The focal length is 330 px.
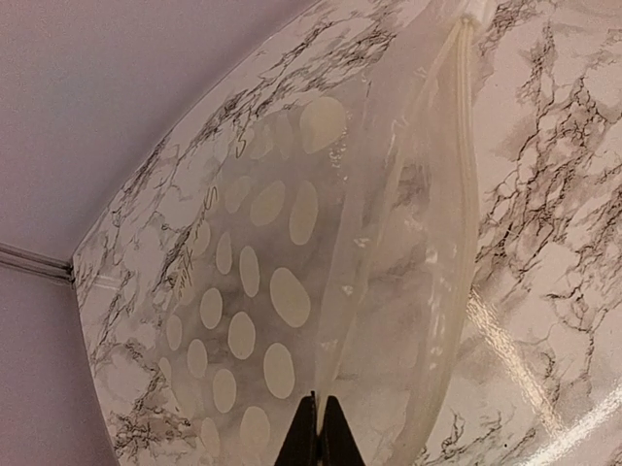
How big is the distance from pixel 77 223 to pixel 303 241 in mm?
467

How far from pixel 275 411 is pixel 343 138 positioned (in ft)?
0.832

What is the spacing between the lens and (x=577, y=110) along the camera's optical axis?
20.6 centimetres

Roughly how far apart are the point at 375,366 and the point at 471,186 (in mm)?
156

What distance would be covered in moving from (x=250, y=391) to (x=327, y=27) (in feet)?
1.385

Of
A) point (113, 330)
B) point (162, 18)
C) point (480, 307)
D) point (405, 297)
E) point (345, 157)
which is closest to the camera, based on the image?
point (480, 307)

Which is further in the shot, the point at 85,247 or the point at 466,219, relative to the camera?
the point at 85,247

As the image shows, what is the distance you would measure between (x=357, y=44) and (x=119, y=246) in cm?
41.8

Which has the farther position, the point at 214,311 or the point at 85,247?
the point at 85,247

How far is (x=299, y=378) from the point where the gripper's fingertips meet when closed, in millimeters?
173

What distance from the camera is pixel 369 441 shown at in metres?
0.213

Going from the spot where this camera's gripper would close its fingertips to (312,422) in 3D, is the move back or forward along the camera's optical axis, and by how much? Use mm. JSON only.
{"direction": "back", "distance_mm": 17}

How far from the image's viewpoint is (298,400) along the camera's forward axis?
24.9 centimetres

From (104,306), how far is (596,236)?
1.871 ft

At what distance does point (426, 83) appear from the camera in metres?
0.274

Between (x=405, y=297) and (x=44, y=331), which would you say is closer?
(x=405, y=297)

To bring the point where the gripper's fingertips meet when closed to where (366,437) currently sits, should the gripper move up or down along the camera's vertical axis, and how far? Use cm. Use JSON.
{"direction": "down", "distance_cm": 9.6}

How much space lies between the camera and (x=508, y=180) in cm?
22.4

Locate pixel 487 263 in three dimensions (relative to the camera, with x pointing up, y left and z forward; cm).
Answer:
(-1.7, -12.4, 21.6)

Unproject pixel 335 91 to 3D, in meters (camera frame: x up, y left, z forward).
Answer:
(0.155, -0.020, 0.320)

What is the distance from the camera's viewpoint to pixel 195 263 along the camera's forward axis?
1.109 ft

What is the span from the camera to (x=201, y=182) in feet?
1.215

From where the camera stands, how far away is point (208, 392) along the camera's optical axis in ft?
0.945

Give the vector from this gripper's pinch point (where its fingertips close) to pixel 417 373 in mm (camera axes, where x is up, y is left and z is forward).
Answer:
(-43, -71, 123)

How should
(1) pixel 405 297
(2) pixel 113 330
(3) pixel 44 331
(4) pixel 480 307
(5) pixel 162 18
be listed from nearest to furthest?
(4) pixel 480 307 → (1) pixel 405 297 → (5) pixel 162 18 → (2) pixel 113 330 → (3) pixel 44 331

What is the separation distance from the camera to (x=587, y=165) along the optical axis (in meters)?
0.195

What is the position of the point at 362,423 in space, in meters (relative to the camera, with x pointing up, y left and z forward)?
(-0.139, -0.034, 0.220)
